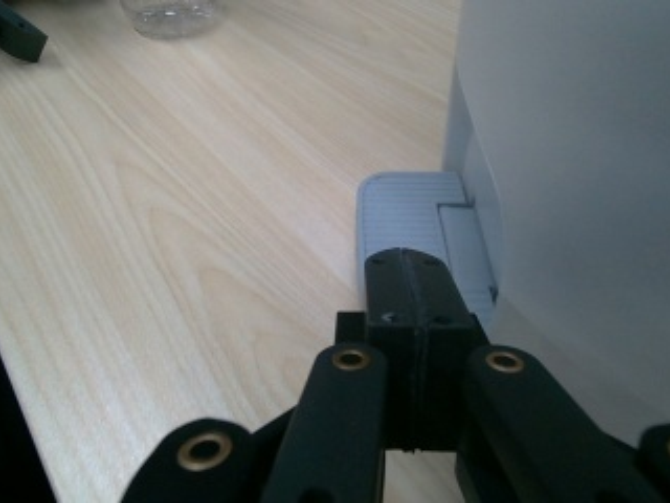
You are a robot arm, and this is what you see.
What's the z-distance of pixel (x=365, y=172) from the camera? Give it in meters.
0.210
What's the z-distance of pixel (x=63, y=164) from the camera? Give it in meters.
0.218
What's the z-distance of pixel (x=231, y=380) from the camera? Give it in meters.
0.147
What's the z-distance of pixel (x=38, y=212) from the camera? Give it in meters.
0.198
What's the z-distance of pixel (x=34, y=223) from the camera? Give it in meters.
0.194
